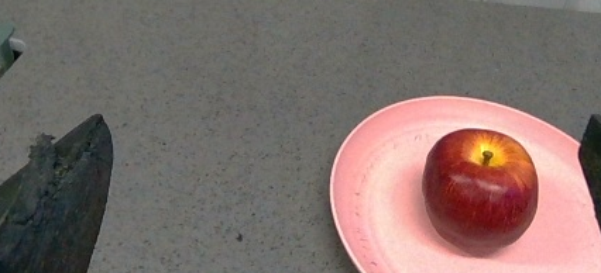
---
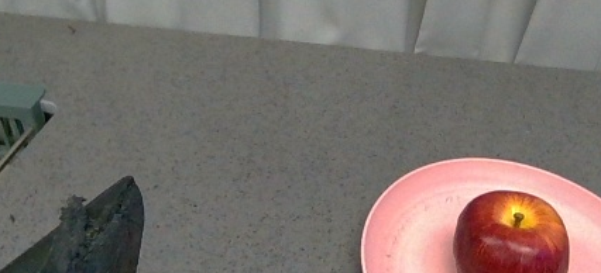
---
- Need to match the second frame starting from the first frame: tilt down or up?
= up
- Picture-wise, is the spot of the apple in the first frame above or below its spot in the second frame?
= above
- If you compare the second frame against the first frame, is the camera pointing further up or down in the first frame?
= down
